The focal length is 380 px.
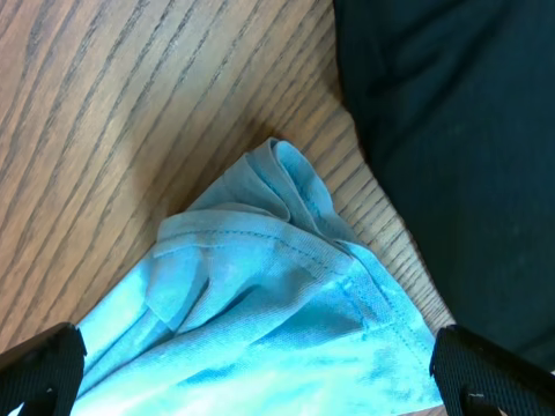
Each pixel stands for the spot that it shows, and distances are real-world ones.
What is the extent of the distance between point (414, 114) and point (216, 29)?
9.4 centimetres

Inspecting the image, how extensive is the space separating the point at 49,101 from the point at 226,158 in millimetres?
83

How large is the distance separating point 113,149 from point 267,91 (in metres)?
0.076

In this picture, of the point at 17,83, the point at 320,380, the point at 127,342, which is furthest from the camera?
the point at 320,380

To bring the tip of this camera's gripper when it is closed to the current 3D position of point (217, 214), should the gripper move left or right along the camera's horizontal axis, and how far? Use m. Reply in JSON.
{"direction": "left", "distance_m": 0.020}

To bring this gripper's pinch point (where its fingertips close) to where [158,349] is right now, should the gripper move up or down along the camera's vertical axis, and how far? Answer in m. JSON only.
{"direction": "down", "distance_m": 0.035}

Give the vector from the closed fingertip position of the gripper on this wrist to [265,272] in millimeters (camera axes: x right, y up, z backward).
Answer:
(0, 6, -70)

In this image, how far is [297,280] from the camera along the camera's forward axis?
165 mm

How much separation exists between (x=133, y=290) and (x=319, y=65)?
0.139m

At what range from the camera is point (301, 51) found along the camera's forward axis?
163mm

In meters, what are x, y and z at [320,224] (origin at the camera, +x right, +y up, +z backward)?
(0.019, -0.008, -0.170)

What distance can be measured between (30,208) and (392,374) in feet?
0.677

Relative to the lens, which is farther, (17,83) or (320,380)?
(320,380)

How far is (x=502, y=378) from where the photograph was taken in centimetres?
7.2

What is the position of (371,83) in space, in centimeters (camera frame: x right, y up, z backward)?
(4.0, 5.2, -16.0)

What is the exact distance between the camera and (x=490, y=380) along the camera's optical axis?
0.075 meters

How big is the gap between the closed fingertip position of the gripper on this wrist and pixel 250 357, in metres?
0.103

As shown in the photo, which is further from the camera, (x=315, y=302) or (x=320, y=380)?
(x=320, y=380)

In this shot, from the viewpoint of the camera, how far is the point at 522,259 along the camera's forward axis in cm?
20.1

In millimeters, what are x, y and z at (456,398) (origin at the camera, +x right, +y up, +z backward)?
(41, -43, -87)

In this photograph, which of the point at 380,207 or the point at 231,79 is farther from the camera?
the point at 380,207

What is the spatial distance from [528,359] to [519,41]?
16.9 cm

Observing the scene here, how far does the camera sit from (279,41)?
0.528ft

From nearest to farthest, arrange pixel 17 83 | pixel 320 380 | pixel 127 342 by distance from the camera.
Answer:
1. pixel 17 83
2. pixel 127 342
3. pixel 320 380

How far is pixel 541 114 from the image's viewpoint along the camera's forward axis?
0.581ft

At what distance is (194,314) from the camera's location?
17.1 centimetres

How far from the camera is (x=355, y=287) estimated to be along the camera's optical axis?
0.590ft
